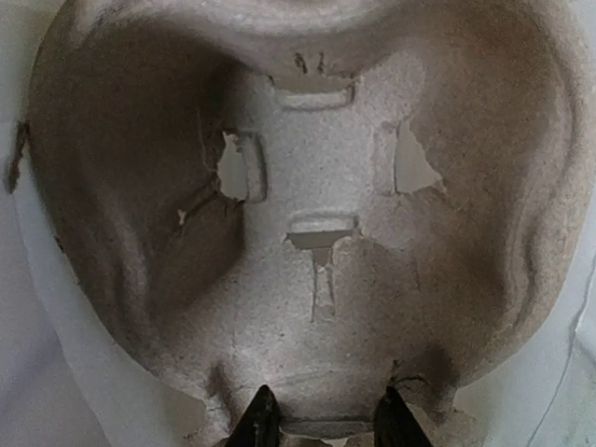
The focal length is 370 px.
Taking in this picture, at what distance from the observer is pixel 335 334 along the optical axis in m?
0.089

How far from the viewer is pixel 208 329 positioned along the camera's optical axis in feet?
0.295

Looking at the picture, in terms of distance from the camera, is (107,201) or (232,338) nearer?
(107,201)

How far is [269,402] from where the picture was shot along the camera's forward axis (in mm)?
86

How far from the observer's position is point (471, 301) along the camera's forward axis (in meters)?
0.083

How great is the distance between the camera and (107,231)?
0.071 m

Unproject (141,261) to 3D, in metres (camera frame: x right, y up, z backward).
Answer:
(-0.035, -0.008, -0.076)

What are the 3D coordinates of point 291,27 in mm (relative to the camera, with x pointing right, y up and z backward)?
(-1, 31, -53)

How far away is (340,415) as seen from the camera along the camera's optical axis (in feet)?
0.274

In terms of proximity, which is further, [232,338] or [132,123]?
[232,338]

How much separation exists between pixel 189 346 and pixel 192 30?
7.2 cm

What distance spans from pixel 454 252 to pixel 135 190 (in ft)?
0.250

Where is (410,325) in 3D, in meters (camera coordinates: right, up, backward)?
(0.029, -0.027, -0.090)

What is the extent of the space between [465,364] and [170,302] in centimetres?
7.6

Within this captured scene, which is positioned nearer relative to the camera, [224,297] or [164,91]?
[164,91]

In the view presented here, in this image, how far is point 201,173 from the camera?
8.8 cm

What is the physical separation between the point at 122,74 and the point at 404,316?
0.087 meters

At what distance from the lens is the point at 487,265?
3.08 inches

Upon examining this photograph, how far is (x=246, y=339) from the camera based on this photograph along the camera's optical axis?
9.1cm

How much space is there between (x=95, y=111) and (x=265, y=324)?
64mm
